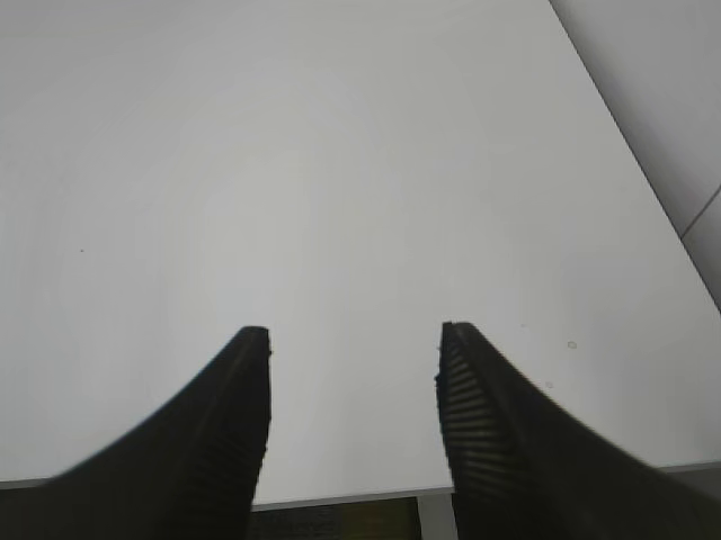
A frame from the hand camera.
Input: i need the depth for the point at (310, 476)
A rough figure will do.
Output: 32 centimetres
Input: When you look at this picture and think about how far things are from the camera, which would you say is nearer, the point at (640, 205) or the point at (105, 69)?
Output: the point at (640, 205)
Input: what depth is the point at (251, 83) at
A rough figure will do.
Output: 53 centimetres
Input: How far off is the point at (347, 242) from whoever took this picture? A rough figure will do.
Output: 42 centimetres
